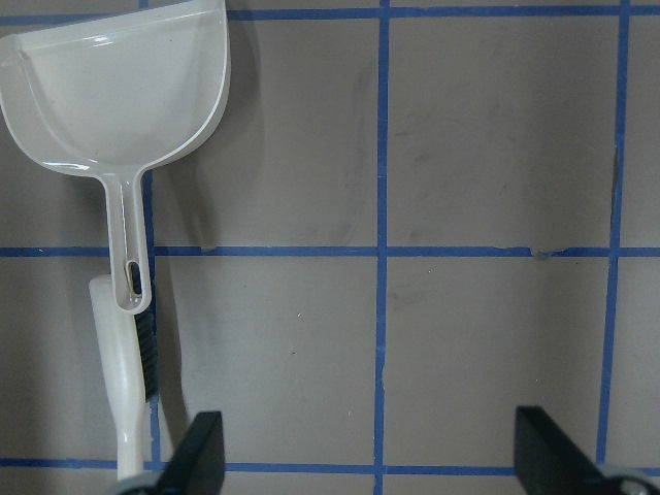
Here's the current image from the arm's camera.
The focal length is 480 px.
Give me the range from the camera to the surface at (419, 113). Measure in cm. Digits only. 48.1
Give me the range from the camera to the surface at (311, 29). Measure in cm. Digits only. 47.7
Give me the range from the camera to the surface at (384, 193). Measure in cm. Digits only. 48.9
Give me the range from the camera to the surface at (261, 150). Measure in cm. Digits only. 48.9
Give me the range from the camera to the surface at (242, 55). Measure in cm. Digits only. 48.1
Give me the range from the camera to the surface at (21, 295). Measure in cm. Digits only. 51.1
